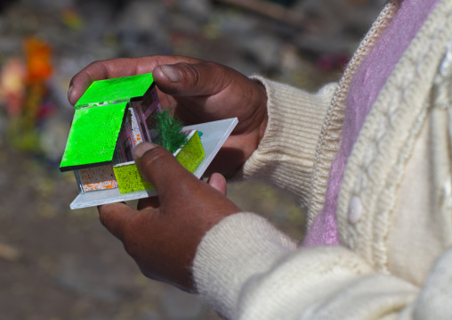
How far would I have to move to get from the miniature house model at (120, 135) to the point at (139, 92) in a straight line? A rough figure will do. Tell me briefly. I'd say 33mm.
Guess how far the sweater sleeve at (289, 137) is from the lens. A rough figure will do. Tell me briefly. It's about 585mm away.
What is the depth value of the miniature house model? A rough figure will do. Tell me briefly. Roughly 501mm from the viewpoint.
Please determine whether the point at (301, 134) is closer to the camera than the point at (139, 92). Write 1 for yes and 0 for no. 0
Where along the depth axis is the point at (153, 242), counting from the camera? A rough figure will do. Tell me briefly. Approximately 466mm.
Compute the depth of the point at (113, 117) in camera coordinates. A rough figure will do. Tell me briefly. I'd say 500mm.
